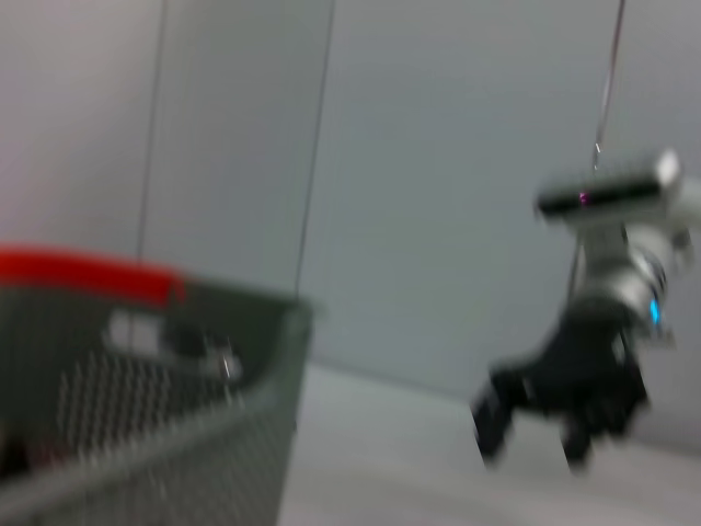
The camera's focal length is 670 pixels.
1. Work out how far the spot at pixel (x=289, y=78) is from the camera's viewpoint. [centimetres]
88.8 cm
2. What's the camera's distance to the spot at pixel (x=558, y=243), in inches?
34.3 in
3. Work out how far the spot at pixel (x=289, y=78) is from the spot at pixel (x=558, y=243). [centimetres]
41.4 cm
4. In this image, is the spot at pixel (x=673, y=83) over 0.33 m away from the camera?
yep
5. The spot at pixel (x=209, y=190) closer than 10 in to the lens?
nope
